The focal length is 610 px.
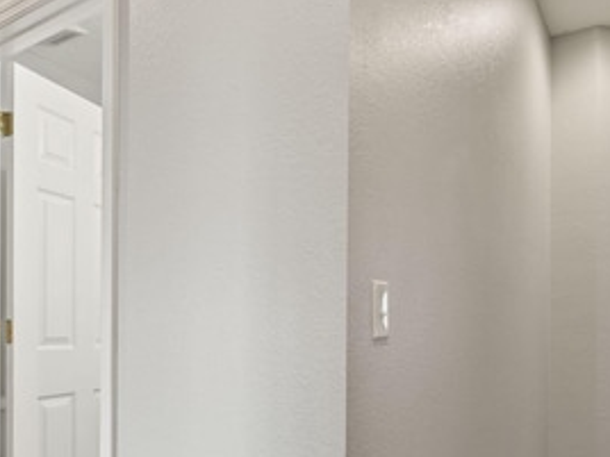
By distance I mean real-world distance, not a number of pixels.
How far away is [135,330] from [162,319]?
100 millimetres

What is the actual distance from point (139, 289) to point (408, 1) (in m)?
0.95

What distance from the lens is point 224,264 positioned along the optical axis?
1.36m

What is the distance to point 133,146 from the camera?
1574mm

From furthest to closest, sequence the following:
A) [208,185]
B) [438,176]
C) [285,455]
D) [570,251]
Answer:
[570,251]
[438,176]
[208,185]
[285,455]

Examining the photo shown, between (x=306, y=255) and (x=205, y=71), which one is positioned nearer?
(x=306, y=255)

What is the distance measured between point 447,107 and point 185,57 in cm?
75

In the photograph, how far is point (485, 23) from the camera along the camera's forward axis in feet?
7.38

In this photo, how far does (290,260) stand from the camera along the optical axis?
4.14 ft

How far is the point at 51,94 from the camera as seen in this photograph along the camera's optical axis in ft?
7.86

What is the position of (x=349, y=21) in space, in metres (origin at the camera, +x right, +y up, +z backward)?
(0.08, 0.39, -1.28)

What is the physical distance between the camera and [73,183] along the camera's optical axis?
2454mm

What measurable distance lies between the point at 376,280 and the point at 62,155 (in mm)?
1616

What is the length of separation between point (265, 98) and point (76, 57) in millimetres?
1952

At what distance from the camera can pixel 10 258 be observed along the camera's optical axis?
6.98ft

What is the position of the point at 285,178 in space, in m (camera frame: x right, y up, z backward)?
(-0.04, 0.09, -1.30)

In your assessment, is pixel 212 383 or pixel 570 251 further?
pixel 570 251

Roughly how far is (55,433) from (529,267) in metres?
2.13

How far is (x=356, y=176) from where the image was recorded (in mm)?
1255

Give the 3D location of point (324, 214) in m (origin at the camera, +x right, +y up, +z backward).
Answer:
(0.04, 0.02, -1.23)

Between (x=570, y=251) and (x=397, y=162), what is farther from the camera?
(x=570, y=251)

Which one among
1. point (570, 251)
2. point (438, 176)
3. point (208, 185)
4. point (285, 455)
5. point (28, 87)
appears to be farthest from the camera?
point (570, 251)

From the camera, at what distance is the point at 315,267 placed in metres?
1.23
